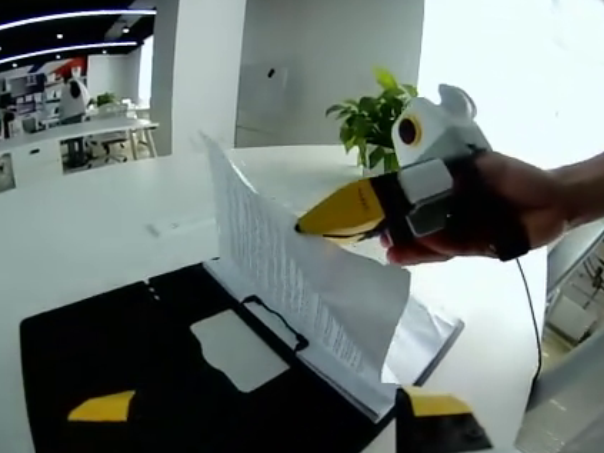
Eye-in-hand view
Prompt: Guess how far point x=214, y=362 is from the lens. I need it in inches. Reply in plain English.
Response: Relative to the camera, point x=214, y=362 sits at a depth of 10.2 inches.

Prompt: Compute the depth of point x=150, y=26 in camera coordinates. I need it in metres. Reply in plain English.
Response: Measured from the camera, point x=150, y=26 is 5.001 metres away.

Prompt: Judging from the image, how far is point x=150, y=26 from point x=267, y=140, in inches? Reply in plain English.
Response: A straight line from point x=150, y=26 to point x=267, y=140 would be 185.0 inches long.

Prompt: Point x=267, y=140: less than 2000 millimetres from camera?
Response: No.

